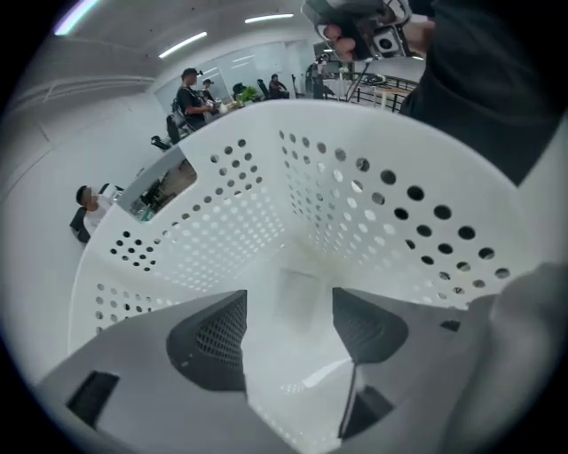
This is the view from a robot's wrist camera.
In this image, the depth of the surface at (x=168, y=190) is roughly 89.8 in.
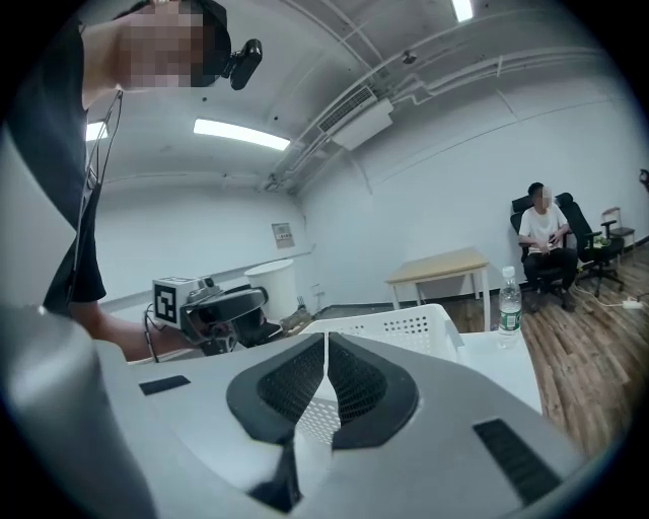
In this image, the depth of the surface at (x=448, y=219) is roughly 70.5 in.
